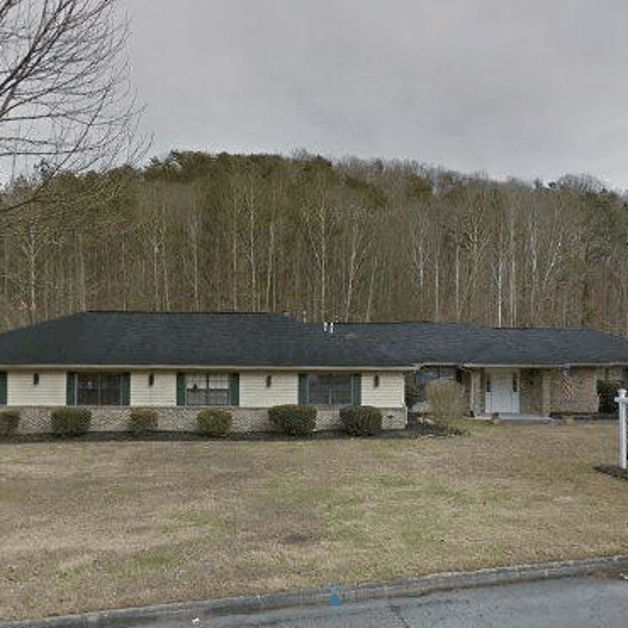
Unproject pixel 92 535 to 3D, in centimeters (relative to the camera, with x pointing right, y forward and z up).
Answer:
(-266, 639, -266)

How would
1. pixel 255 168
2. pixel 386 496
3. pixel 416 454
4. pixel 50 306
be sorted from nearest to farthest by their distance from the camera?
1. pixel 386 496
2. pixel 416 454
3. pixel 50 306
4. pixel 255 168

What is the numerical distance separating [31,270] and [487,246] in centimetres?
3136

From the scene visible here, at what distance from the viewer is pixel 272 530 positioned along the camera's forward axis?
6.71 m

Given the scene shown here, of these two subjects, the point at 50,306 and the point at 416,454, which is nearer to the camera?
the point at 416,454

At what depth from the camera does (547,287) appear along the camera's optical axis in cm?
4275

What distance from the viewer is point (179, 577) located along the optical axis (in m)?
5.08

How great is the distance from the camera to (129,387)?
1655cm

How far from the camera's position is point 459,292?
136ft

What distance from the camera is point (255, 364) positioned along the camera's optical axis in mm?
16793

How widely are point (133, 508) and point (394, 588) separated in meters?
4.33

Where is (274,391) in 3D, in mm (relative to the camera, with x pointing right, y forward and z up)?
(-1262, 17055, -2440)

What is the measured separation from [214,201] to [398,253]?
13.5 meters

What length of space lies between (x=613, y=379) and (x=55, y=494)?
2296cm

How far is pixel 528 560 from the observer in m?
5.65

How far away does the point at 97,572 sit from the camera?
5201 mm

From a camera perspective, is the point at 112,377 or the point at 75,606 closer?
the point at 75,606

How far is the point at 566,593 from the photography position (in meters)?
5.05

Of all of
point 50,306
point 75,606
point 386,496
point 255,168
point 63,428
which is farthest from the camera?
point 255,168

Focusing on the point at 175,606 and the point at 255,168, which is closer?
the point at 175,606

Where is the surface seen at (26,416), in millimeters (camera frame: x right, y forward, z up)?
(-8559, 15984, -3075)

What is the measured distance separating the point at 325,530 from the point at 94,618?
3.14 meters

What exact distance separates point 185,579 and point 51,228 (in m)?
6.91
